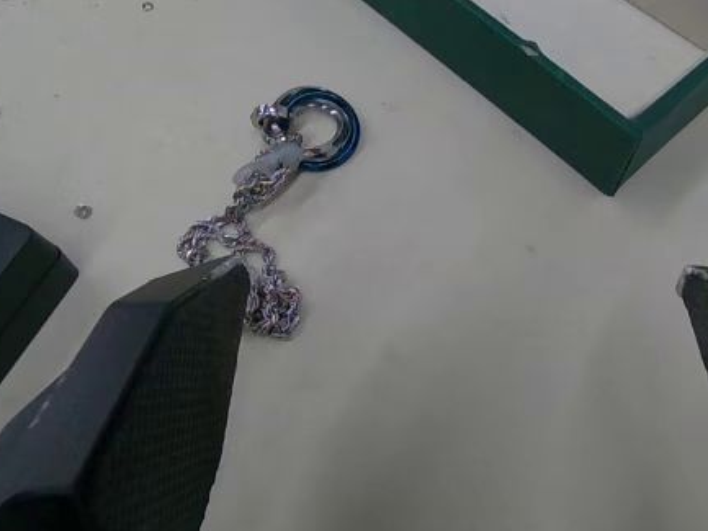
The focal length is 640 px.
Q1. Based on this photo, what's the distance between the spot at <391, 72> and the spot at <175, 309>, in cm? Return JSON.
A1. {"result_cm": 10.8}

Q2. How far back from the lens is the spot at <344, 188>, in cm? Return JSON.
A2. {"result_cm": 14.9}

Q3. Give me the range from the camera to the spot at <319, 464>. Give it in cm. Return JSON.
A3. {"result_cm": 12.2}

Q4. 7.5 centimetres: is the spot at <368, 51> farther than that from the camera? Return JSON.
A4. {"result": true}

